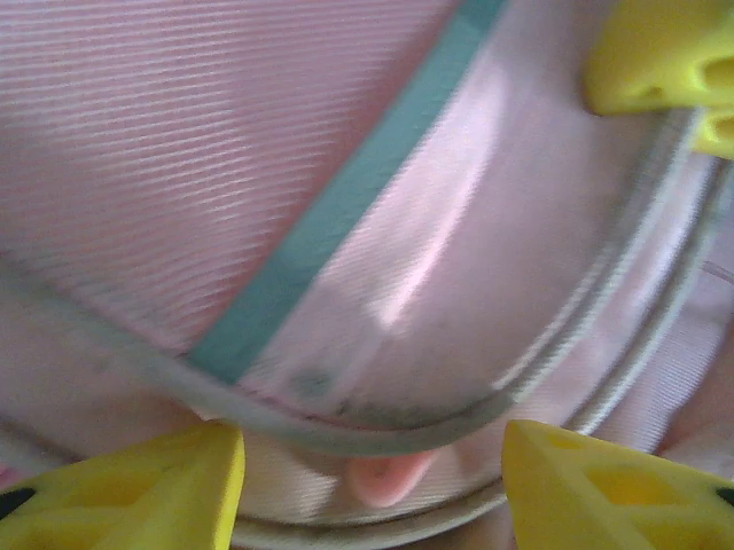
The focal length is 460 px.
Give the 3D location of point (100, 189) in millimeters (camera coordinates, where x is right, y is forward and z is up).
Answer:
(-43, 73, 14)

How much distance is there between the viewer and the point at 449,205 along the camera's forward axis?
9.6cm

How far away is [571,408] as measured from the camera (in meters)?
0.11

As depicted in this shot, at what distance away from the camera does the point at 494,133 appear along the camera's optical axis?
0.10m

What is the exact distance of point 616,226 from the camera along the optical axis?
0.332 feet

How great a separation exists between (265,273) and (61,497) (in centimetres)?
4.5

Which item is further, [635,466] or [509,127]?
[509,127]

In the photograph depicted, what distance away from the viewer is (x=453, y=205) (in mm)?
97

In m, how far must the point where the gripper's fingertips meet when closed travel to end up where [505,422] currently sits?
0.03

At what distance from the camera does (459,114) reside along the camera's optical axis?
0.308 feet

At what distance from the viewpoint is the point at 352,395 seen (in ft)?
0.29

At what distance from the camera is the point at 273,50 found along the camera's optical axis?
0.08 metres

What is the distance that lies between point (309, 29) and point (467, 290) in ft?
0.20

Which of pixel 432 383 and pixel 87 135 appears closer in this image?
pixel 87 135

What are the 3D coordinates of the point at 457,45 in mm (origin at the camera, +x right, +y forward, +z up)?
(19, 93, 48)

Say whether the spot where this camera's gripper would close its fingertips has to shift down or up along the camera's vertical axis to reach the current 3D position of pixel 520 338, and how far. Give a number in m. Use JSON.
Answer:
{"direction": "up", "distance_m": 0.021}

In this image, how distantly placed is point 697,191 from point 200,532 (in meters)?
0.14

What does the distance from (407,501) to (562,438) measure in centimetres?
3.8

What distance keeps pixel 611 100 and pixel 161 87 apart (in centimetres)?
9.1

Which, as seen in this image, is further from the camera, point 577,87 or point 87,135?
point 577,87

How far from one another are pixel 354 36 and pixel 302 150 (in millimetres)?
26

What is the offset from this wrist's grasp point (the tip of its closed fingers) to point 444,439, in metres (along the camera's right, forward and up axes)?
(0.015, 0.000, 0.001)

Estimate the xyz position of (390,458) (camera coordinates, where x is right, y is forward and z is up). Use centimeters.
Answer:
(0.5, 9.4, -3.8)

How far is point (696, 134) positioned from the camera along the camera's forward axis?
0.10 m

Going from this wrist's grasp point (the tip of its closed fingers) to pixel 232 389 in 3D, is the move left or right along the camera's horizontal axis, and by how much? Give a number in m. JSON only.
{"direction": "left", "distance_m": 0.025}
